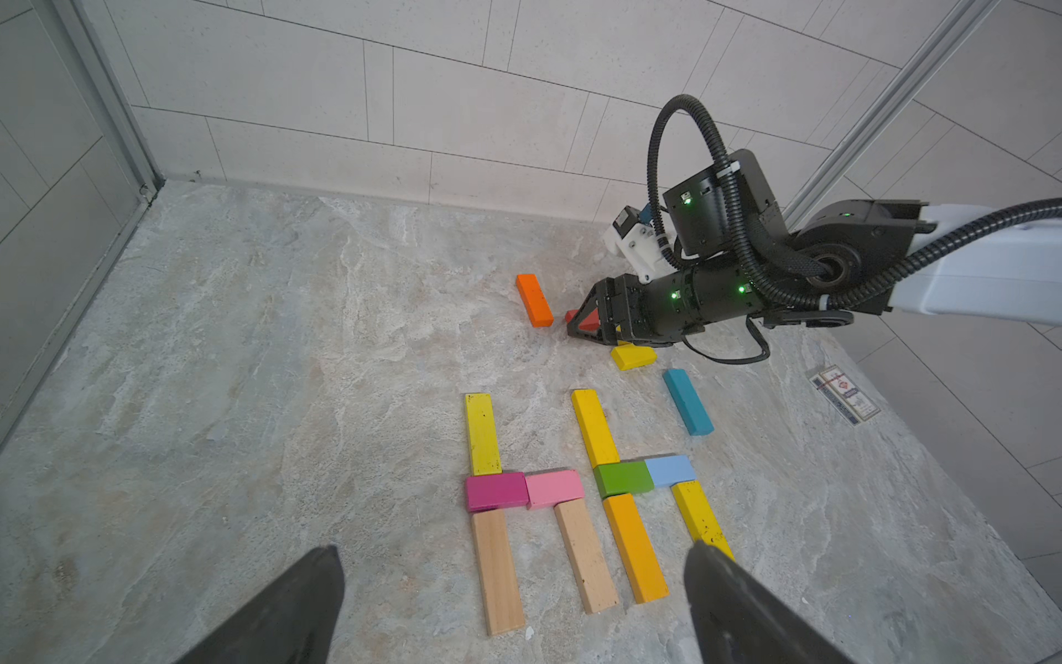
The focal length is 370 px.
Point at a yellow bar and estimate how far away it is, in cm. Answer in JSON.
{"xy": [477, 402], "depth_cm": 40.3}
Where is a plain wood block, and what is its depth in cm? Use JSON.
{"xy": [595, 584], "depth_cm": 32.9}
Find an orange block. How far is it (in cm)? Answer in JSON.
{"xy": [540, 314], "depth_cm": 50.8}
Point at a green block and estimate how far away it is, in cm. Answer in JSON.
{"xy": [621, 478], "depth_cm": 39.7}
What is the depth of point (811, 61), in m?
0.58
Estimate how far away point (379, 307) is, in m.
0.46
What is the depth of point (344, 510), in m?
0.32
